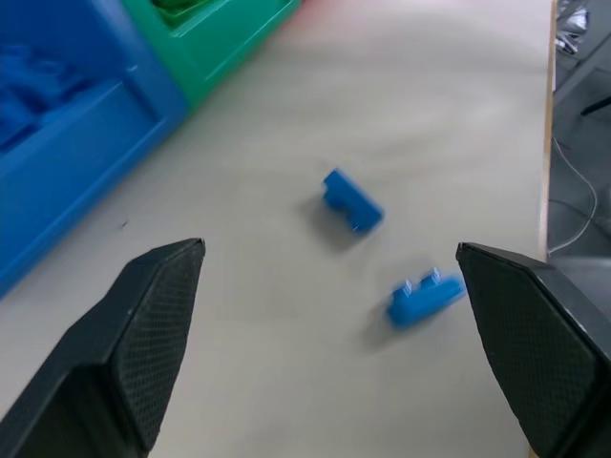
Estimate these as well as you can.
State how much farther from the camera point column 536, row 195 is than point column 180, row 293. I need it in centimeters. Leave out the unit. 13.2
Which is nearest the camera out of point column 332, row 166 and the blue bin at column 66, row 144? blue bin at column 66, row 144
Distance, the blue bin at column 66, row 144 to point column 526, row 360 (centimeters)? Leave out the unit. 14.9
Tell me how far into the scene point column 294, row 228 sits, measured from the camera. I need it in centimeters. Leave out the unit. 17.5
